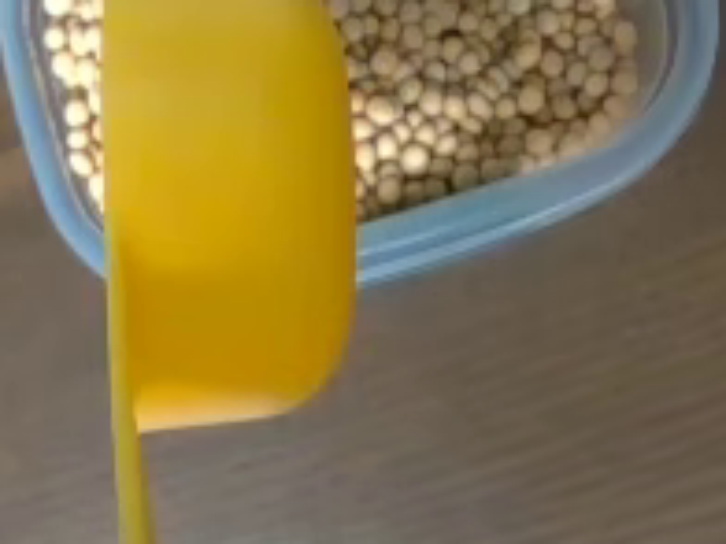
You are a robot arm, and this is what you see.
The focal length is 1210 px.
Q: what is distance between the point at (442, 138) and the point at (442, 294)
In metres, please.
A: 0.060 m
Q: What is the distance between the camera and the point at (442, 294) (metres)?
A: 0.348 m
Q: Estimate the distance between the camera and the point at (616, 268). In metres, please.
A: 0.348 m
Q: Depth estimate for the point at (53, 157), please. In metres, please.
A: 0.279 m
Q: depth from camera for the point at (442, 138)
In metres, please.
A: 0.302 m
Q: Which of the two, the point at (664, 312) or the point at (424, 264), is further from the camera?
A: the point at (664, 312)
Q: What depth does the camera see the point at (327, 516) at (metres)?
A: 0.340 m
